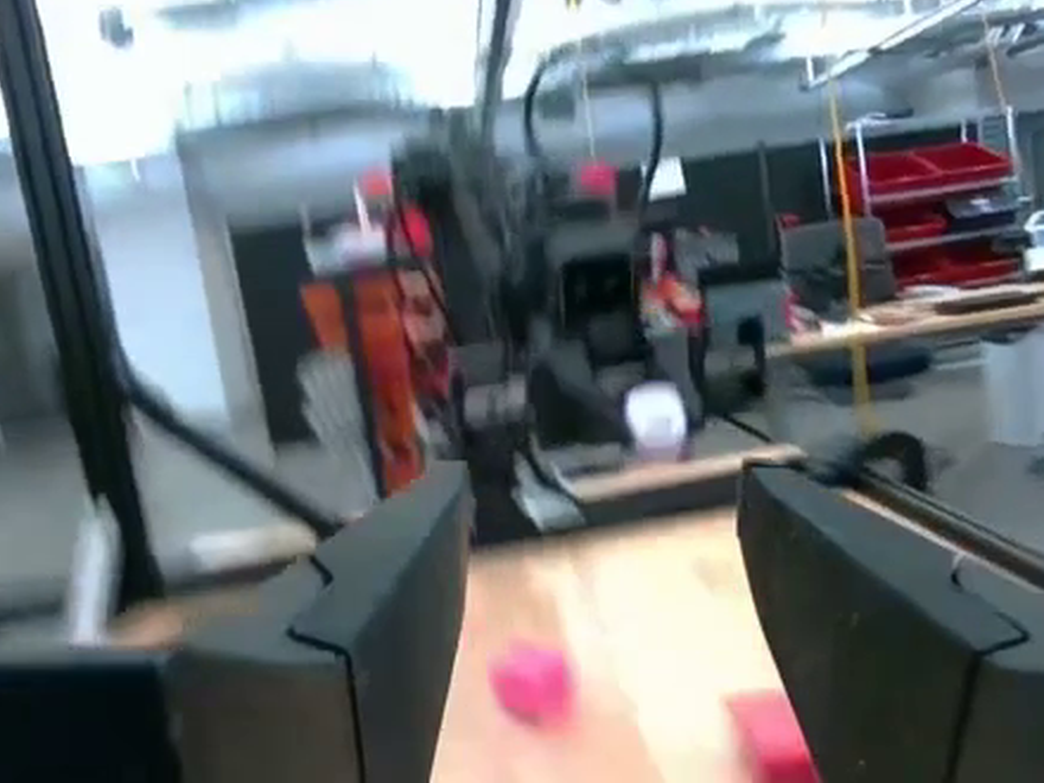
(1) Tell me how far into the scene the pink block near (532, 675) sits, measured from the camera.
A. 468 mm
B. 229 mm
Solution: A
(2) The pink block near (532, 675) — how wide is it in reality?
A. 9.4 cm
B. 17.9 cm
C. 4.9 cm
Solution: C
